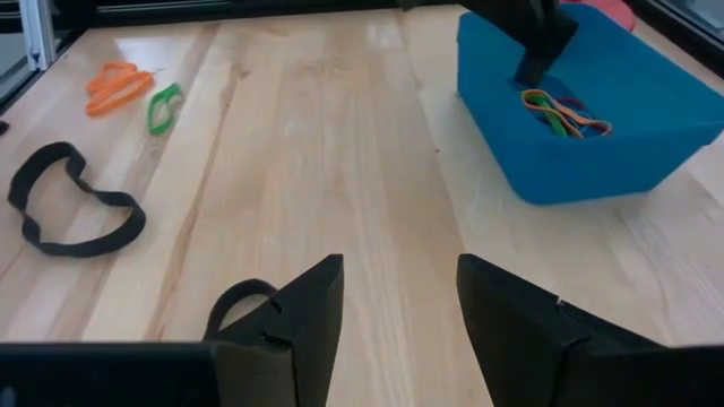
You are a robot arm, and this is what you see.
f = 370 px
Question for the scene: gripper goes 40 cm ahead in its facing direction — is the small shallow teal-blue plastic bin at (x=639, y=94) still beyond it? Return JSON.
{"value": false}

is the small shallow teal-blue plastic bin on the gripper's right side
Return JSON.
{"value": true}

